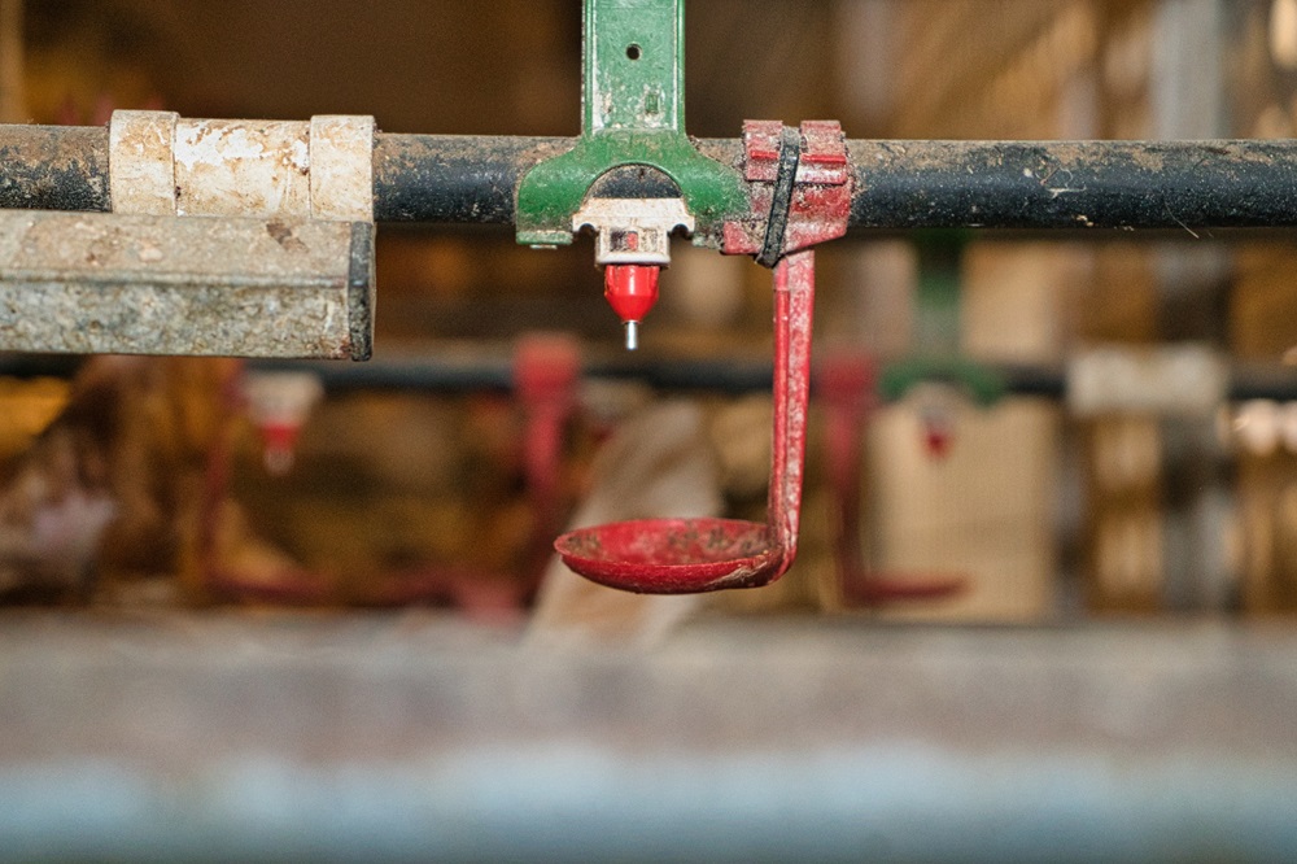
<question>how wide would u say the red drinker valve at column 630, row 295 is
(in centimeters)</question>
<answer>approx. 1.5cm</answer>
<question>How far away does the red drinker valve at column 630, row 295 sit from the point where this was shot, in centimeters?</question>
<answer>approx. 47.8cm</answer>
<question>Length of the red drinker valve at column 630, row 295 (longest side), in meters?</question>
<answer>approx. 0.024m</answer>
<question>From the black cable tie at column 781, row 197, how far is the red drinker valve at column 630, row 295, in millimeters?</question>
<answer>approx. 51mm</answer>
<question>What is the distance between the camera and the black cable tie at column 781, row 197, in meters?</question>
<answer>approx. 0.464m</answer>
